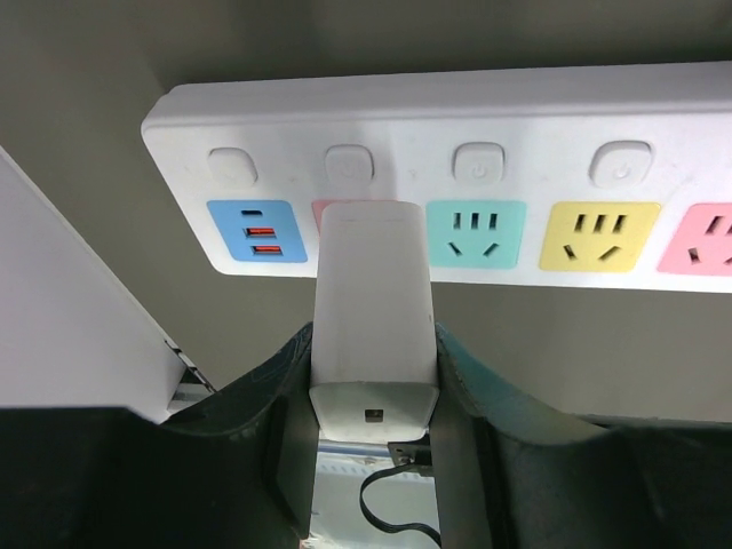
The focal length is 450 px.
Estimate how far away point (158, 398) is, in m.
0.40
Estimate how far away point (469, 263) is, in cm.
17.6
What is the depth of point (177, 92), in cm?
15.5
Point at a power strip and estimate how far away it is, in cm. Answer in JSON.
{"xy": [586, 176], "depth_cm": 13.9}
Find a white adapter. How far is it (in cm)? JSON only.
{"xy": [374, 391], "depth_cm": 10.5}
